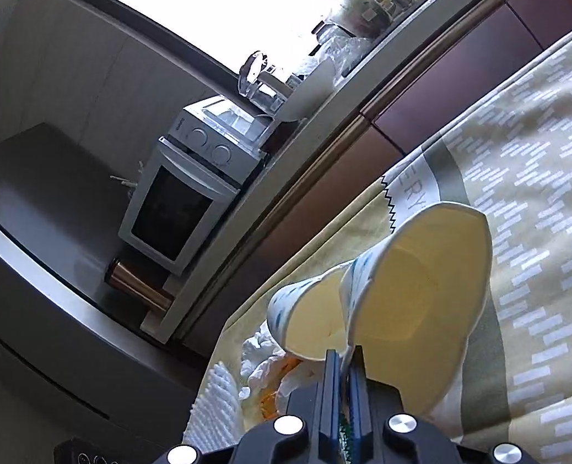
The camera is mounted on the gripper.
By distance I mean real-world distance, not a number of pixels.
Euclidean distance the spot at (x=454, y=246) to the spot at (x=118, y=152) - 1361 mm
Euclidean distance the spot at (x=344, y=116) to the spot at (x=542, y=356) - 504 mm
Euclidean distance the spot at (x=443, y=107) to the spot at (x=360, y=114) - 143 mm
